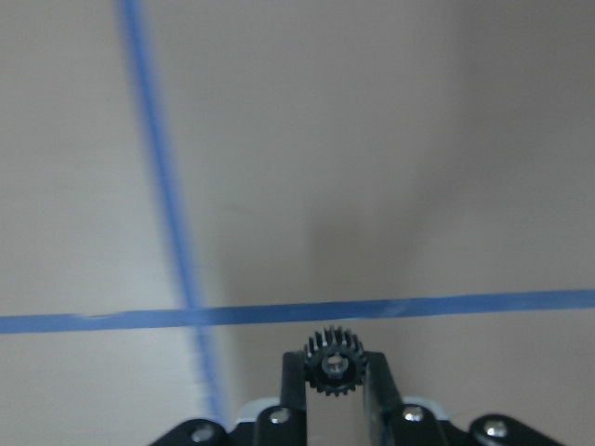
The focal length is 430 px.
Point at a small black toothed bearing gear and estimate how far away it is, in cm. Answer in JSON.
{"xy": [336, 355], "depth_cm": 14.5}
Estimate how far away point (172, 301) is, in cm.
23.3
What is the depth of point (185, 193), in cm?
22.0
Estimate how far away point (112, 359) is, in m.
0.244
